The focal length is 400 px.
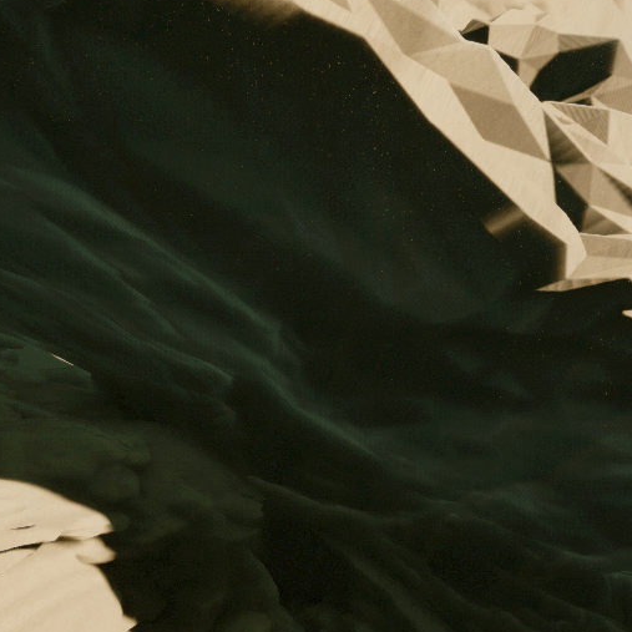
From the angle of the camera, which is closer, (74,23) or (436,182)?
(74,23)

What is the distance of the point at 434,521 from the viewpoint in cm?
1066

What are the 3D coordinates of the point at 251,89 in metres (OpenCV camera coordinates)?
(-0.51, -1.82, 3.37)

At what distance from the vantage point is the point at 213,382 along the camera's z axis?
35.1 feet

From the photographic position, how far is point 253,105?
3.46 metres

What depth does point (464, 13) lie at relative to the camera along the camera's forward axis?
5.47m

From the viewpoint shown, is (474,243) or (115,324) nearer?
(474,243)

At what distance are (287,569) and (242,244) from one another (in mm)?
13036

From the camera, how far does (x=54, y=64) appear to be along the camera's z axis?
3.49m

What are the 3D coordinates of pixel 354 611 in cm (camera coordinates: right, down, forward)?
(114, 856, 1097)

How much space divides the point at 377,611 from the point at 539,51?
13096mm

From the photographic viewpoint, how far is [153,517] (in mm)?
6553

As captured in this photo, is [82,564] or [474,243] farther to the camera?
[82,564]

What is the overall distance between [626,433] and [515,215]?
123 inches

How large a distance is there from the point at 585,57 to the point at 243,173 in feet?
15.0

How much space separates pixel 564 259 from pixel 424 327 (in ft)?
5.98

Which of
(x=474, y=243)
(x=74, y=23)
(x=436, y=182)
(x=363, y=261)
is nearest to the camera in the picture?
(x=74, y=23)

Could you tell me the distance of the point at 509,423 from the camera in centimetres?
559

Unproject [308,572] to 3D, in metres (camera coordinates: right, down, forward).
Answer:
(-0.23, 8.75, 13.05)

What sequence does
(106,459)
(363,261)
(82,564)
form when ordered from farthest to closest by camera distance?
1. (106,459)
2. (82,564)
3. (363,261)

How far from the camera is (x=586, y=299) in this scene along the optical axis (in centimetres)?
411

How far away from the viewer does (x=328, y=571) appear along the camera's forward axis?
42.1 feet

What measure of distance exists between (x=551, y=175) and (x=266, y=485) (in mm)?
12022
